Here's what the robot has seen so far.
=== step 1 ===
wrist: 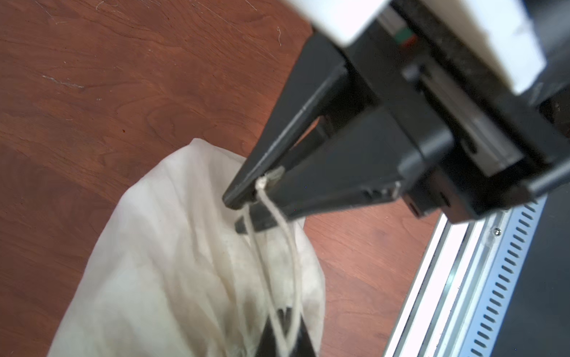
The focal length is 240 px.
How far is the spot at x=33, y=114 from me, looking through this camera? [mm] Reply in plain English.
The distance from the camera to the spot at x=33, y=114 is 317 mm.

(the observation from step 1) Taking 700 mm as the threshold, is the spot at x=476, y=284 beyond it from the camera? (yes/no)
No

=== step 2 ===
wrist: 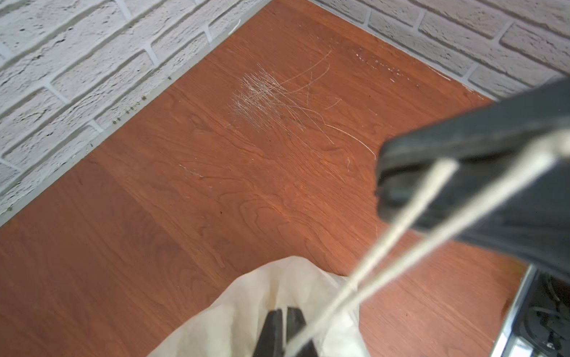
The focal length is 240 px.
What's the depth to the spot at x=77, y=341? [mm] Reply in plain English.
The depth of the spot at x=77, y=341 is 357 mm.

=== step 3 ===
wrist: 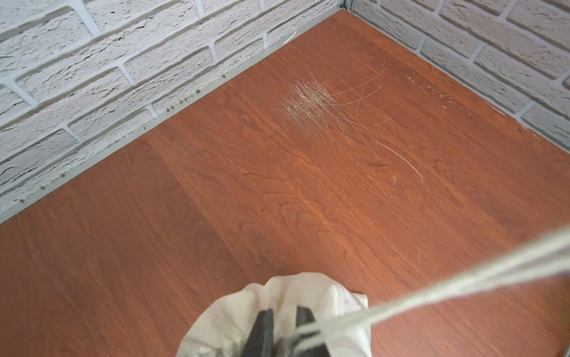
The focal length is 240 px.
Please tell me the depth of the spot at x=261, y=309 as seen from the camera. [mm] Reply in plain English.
From where the picture was taken, the spot at x=261, y=309 is about 103 mm away.

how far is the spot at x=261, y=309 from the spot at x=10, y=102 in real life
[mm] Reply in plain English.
The estimated distance from the spot at x=261, y=309 to the spot at x=10, y=102 is 499 mm.

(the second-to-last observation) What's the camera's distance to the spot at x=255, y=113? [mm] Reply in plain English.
From the lens, the spot at x=255, y=113 is about 499 mm away.

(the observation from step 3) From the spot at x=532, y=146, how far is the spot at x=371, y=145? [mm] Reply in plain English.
The Euclidean distance from the spot at x=532, y=146 to the spot at x=371, y=145 measures 309 mm.

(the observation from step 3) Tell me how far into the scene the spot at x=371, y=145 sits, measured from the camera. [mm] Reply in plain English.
Seen from the camera, the spot at x=371, y=145 lies at a depth of 476 mm.

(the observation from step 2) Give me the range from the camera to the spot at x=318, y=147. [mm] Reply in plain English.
The image puts the spot at x=318, y=147 at a depth of 464 mm.

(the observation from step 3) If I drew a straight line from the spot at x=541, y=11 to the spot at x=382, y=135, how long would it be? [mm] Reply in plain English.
In the real scene, the spot at x=541, y=11 and the spot at x=382, y=135 are separated by 326 mm, point to point.

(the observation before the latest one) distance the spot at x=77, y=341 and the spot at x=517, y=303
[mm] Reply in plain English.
The 3D distance between the spot at x=77, y=341 and the spot at x=517, y=303 comes to 649 mm.

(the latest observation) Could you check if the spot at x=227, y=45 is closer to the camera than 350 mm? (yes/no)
No

